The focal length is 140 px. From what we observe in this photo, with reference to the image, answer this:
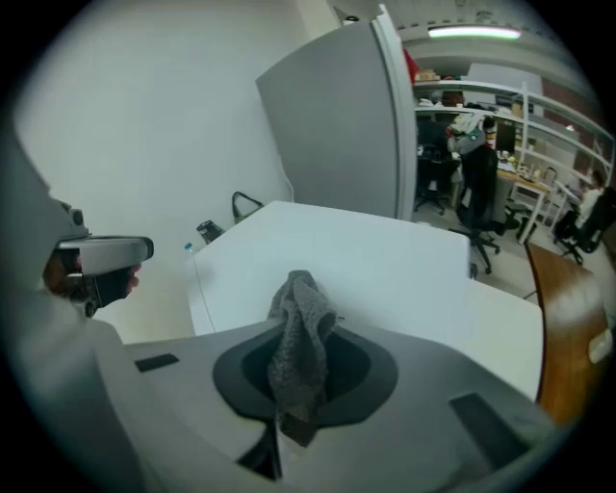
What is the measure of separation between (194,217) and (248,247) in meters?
0.491

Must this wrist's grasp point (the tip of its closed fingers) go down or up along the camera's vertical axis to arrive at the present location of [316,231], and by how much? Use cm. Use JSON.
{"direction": "up", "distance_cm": 7.6}

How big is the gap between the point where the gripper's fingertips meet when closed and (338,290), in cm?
5.9

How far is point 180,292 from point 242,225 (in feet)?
1.873

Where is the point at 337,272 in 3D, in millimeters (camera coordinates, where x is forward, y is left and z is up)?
(167, -34, -32)

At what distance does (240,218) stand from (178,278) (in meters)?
0.417

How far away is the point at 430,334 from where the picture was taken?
0.091 metres

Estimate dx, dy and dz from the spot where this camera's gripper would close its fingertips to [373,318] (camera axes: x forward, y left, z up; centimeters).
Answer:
(1.2, -6.7, -1.4)

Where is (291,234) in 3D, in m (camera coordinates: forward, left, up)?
(0.253, 0.030, 0.019)

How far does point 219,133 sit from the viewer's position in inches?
19.11

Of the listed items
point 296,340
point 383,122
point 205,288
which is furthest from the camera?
point 383,122

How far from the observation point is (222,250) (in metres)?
0.283

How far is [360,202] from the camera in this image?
55.0cm

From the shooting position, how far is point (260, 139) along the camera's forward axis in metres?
0.607

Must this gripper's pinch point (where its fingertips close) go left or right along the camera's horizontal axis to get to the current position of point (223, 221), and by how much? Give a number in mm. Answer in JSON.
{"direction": "left", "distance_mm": 396}

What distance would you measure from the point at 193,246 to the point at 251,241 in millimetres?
497

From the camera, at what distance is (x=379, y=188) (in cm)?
46.6

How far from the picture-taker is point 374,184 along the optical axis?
0.468 m

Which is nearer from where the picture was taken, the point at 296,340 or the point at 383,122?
the point at 296,340

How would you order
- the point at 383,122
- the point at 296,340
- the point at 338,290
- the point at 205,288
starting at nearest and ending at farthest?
the point at 296,340, the point at 338,290, the point at 205,288, the point at 383,122

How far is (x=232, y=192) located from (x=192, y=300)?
0.567 metres

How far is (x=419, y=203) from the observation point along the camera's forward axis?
74.48 inches

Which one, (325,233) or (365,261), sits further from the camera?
(325,233)

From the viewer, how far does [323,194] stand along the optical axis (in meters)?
0.635

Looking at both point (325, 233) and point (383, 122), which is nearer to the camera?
point (325, 233)

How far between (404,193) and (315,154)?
36.7 cm

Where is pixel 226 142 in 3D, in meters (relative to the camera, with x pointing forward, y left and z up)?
(0.521, 0.367, 0.461)
